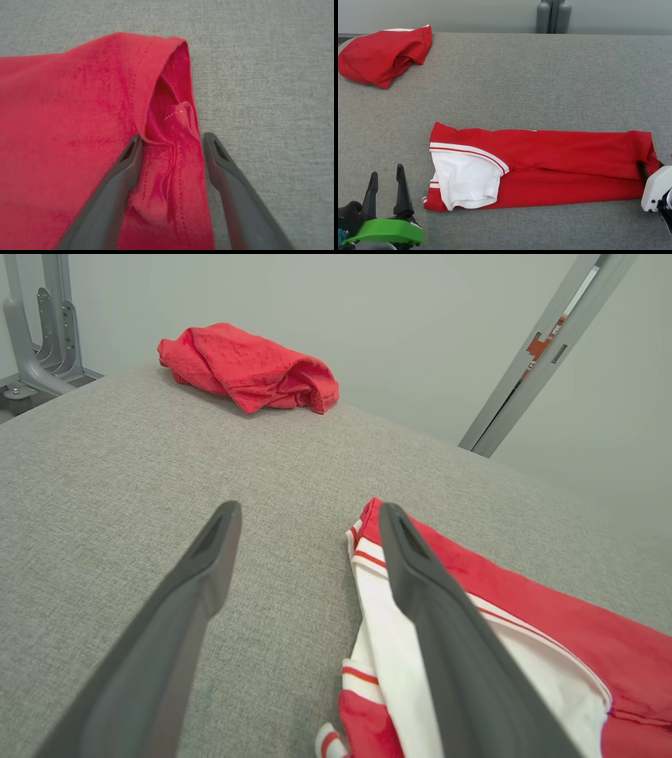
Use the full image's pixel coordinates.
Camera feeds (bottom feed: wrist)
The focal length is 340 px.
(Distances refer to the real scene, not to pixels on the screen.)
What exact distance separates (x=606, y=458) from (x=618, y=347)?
0.722ft

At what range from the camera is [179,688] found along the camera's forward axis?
0.063 m

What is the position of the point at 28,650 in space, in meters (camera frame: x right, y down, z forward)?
(-0.144, 0.069, 0.144)

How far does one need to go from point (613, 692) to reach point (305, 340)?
2.305 feet

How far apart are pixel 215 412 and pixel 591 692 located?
0.348m

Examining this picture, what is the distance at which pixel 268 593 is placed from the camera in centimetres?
20.2

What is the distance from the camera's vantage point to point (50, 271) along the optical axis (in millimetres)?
674

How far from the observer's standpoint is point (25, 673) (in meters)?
0.138

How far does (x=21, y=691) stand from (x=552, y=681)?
0.265 meters

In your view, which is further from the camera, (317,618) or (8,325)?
(8,325)

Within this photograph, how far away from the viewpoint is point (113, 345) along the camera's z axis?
772mm

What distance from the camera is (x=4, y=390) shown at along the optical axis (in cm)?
67.7

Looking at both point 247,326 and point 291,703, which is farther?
point 247,326

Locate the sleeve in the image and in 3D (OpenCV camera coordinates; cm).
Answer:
[384, 647], at (2.4, 7.2, 18.0)

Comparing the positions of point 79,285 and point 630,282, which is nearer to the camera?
point 630,282

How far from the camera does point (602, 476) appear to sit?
758 millimetres

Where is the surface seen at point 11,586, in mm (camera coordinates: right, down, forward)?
(-169, 43, 158)

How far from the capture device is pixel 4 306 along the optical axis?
0.601 metres
